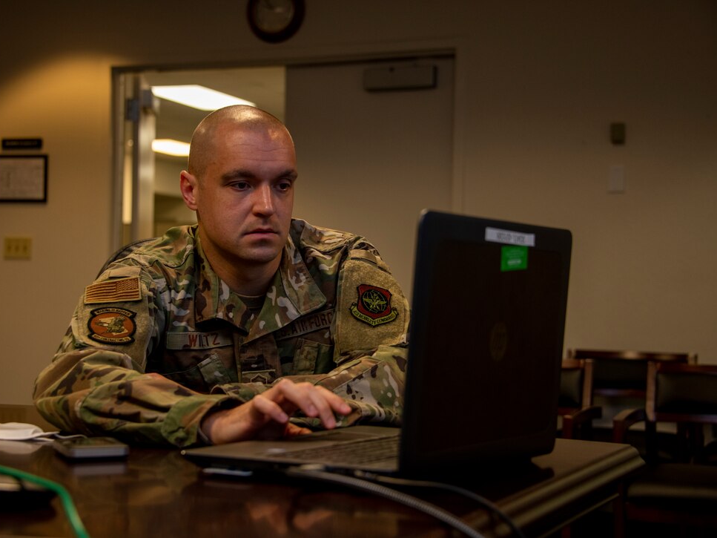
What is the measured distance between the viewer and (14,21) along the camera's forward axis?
205 inches

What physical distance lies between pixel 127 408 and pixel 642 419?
7.27 feet

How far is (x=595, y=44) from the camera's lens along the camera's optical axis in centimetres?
431

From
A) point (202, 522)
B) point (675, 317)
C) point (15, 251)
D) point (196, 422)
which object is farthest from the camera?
point (15, 251)

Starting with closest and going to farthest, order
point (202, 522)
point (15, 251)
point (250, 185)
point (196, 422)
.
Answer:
point (202, 522), point (196, 422), point (250, 185), point (15, 251)

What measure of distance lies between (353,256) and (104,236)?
3.48m

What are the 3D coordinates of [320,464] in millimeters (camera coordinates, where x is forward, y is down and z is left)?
(870, 188, 36)

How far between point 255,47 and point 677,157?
222 cm

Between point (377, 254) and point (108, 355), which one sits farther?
point (377, 254)

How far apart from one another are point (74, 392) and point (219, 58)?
152 inches

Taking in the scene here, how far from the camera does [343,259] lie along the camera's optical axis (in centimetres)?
190

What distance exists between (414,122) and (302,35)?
0.76m

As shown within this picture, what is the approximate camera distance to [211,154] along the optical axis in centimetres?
181

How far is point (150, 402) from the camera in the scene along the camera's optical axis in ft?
3.97

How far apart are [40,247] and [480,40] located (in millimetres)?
2688

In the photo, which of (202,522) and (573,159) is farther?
(573,159)

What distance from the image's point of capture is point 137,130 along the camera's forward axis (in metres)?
5.10

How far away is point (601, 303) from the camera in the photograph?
431 cm

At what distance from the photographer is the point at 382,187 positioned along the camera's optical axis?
4.68 meters

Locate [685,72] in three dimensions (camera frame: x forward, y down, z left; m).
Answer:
(4.20, -0.90, -1.50)

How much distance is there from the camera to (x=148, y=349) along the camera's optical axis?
168 centimetres

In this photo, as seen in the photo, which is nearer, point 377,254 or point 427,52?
point 377,254

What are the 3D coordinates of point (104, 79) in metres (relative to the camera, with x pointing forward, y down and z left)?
(5.08, -1.06, 1.43)
